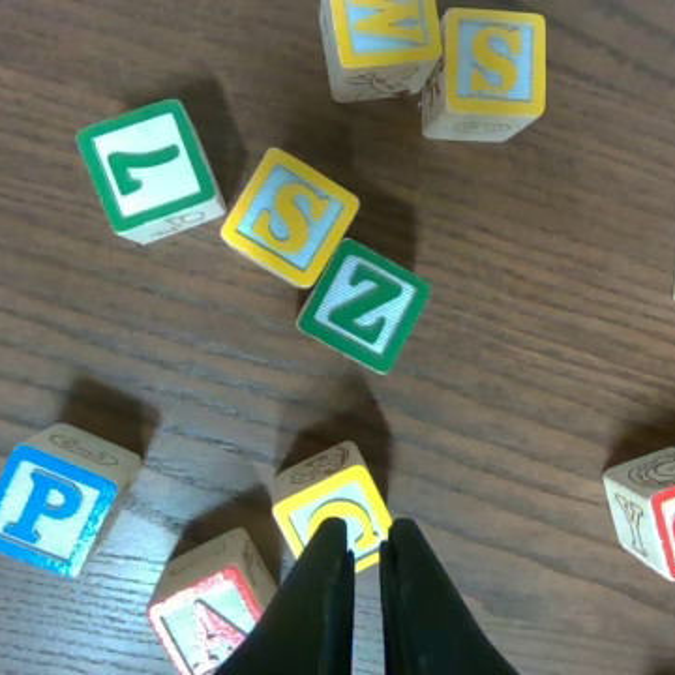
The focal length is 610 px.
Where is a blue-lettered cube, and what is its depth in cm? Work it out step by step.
Position in the image: (68, 477)
Edges: (30, 563), (86, 434)
Apparent span = √((86 - 30)² + (563 - 434)²) = 141 px
Actual span ≈ 3.9 cm
Depth = focal length · actual span / apparent span = 610 · 3.9 / 141 = 16.9 cm
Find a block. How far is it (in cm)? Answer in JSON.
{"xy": [484, 87], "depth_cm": 17.6}
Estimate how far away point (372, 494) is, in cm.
17.8
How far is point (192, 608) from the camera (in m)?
0.173
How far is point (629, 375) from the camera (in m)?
0.218
